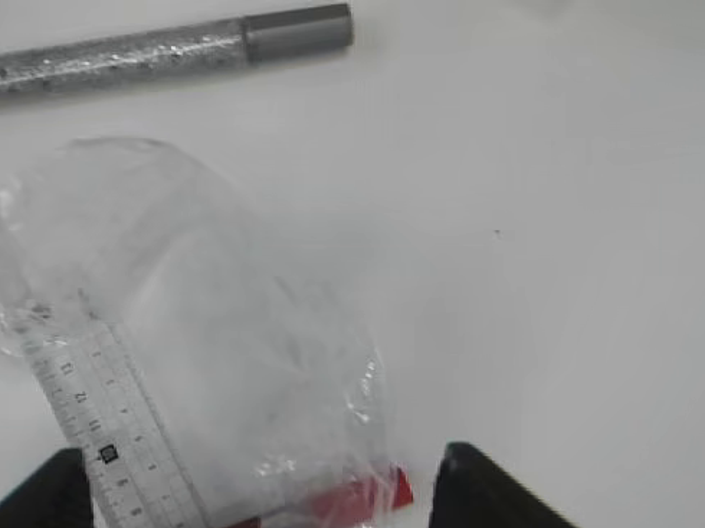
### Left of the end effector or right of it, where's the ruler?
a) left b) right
a

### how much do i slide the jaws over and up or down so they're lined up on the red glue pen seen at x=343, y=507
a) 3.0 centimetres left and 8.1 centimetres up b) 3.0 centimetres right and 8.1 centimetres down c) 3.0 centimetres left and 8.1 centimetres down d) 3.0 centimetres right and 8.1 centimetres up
b

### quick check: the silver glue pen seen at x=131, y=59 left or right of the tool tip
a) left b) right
a

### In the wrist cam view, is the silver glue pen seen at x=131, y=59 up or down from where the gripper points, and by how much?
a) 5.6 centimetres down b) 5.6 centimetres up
b

